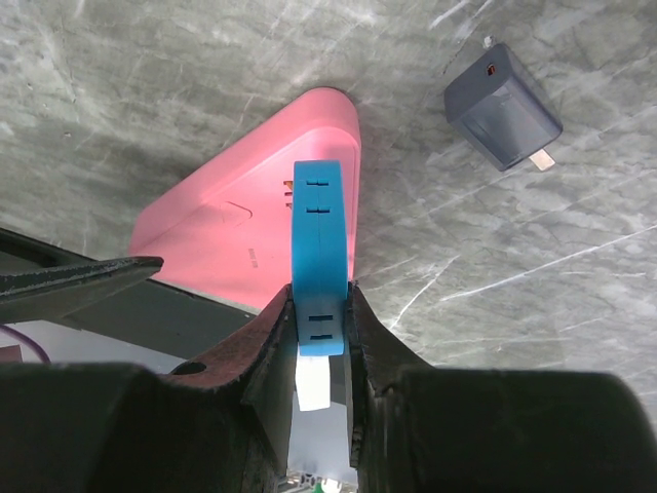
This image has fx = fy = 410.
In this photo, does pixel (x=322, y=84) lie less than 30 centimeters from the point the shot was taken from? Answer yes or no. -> yes
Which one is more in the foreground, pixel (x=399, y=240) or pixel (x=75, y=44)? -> pixel (x=75, y=44)
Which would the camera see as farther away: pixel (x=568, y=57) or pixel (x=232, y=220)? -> It would be pixel (x=232, y=220).
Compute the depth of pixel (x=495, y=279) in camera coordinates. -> Pixel (x=495, y=279) sits about 25.9 centimeters away.
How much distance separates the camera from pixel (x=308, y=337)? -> Looks like 13.6 centimeters.
